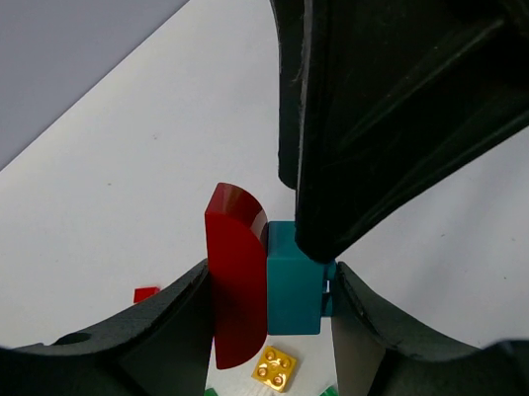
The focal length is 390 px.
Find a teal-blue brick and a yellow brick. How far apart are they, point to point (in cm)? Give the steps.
Teal-blue brick: at (294, 277), depth ≈ 12.8 cm
Yellow brick: at (276, 366), depth ≈ 35.2 cm
Difference across the image ≈ 11.4 cm
Depth difference = 35.2 − 12.8 = 22.4 cm
Distance = √(difference across the image² + depth difference²) = √(11.4² + 22.4²) = 25.1 cm
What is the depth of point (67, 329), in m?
0.411
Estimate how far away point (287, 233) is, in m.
0.140
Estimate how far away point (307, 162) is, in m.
0.105
